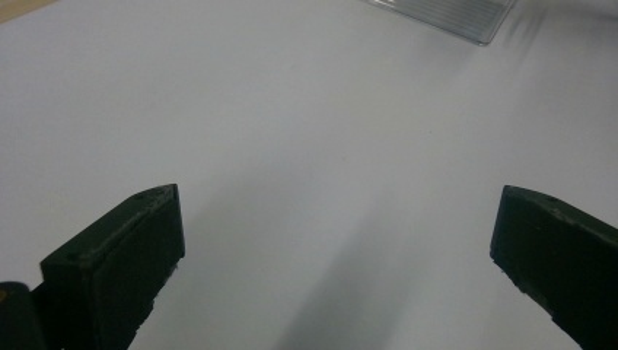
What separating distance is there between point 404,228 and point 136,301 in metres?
0.16

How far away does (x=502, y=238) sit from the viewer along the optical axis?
87 millimetres

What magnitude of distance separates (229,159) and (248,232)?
57mm

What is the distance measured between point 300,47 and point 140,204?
0.836 ft

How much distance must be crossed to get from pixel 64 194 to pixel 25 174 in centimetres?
3.3

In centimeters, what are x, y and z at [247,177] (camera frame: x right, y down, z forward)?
(-4.1, 0.1, 21.1)

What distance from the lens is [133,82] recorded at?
0.838 ft

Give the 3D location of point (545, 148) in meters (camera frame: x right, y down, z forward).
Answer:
(0.182, -0.021, 0.242)

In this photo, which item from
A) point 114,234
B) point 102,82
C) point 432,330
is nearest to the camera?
point 114,234

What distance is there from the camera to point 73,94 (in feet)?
0.80

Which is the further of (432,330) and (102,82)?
(102,82)

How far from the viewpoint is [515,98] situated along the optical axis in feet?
0.89

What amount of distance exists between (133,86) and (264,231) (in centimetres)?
16.7

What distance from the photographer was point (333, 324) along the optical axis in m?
0.17

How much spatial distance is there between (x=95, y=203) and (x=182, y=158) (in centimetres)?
5.9

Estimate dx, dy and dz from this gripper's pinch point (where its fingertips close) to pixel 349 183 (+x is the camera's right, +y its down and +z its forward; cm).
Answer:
(1.7, -0.2, 10.0)

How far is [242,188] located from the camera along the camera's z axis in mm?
206

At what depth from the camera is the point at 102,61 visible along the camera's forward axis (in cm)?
26.7

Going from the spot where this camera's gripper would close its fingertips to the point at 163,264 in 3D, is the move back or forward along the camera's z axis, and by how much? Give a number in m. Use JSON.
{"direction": "back", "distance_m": 0.036}

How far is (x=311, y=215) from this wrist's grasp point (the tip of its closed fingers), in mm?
87

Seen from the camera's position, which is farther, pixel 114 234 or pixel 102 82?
pixel 102 82

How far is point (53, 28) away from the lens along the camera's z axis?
289 millimetres

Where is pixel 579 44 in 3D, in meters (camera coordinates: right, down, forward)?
(0.278, -0.134, 0.322)

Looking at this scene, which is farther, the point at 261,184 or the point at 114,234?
the point at 261,184

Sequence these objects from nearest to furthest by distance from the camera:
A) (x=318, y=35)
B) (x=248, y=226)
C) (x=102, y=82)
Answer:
(x=248, y=226) → (x=102, y=82) → (x=318, y=35)

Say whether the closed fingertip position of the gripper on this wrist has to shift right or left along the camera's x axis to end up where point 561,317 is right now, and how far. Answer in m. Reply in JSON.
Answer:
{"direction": "right", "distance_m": 0.048}

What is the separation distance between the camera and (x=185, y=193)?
0.20 metres
